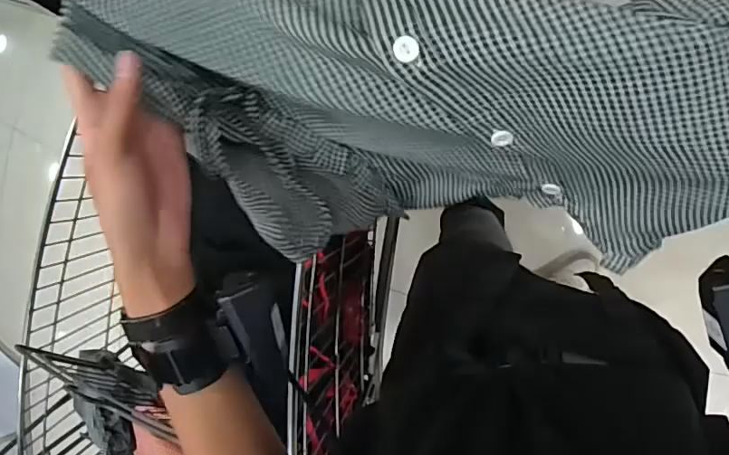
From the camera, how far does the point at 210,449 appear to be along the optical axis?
1.087 ft

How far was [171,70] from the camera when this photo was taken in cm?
34.2

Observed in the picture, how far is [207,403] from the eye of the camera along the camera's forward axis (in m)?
0.330

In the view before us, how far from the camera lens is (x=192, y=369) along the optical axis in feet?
1.070
